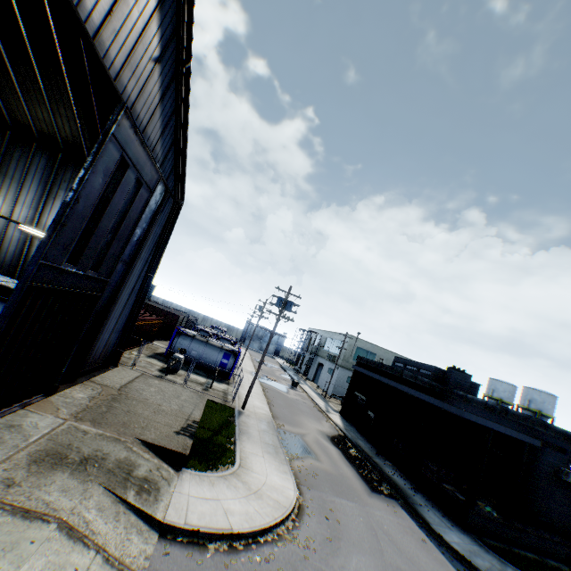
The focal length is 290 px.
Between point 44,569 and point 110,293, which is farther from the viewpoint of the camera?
point 110,293

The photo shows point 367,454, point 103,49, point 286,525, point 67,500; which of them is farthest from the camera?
point 367,454

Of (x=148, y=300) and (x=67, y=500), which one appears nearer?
(x=67, y=500)

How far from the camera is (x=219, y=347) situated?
95.3 ft

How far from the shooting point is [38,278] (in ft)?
27.6

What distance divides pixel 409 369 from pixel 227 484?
24.3 m

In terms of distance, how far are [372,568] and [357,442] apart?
1536cm

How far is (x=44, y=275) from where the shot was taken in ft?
28.1

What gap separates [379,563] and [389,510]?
5040 millimetres

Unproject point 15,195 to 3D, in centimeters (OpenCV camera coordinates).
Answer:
(-1552, -516, 1642)

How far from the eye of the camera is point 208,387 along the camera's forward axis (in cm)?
2322

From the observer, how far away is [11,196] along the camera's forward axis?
650 inches

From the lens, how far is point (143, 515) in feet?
26.6

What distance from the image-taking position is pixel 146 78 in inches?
385

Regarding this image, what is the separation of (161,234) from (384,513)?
752 inches

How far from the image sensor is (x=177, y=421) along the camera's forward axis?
1371 centimetres

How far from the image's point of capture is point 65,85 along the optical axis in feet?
44.2

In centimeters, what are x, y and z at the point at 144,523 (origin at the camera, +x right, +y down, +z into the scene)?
(-393, 660, 793)

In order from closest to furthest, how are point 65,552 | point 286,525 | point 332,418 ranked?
1. point 65,552
2. point 286,525
3. point 332,418

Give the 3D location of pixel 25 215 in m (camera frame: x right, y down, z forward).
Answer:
(-15.19, -4.09, 16.67)

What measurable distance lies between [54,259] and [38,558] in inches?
286

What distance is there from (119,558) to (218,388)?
17.7m
